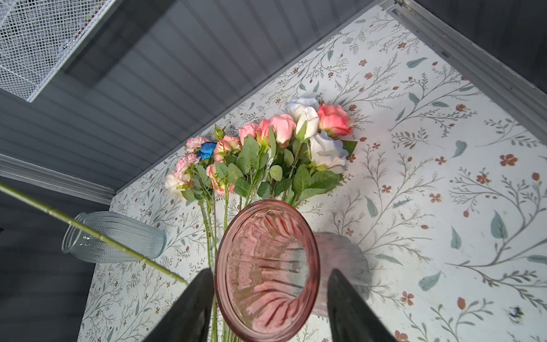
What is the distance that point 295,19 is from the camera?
1.718 feet

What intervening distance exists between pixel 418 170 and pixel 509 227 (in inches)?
4.34

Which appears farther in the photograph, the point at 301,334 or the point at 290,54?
the point at 290,54

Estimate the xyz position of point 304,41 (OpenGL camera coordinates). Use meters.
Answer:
(0.086, 0.340, -0.575)

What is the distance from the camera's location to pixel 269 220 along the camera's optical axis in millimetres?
200

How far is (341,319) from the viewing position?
0.268ft

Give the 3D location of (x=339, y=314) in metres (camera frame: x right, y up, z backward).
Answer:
(0.025, -0.051, -0.084)

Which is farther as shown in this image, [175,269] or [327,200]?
[175,269]

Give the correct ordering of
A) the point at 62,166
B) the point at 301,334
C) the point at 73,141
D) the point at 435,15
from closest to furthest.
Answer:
the point at 301,334, the point at 435,15, the point at 73,141, the point at 62,166

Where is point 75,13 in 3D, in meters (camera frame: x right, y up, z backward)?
(-0.342, 0.257, -0.346)

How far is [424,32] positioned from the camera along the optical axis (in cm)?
41.7

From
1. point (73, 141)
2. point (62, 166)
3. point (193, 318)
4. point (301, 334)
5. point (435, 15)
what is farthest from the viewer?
point (62, 166)

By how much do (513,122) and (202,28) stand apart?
23.61 inches

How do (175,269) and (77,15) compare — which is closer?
(77,15)

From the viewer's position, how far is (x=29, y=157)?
68.7 cm

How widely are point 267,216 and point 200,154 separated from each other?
41.2cm

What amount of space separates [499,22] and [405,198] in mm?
297

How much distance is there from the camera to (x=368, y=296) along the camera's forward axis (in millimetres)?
307

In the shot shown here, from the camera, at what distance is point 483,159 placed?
0.960 feet

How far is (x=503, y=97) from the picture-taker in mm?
310

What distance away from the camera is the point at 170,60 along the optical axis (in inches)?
21.22

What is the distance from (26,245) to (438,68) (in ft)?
3.814

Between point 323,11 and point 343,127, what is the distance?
13.43 inches
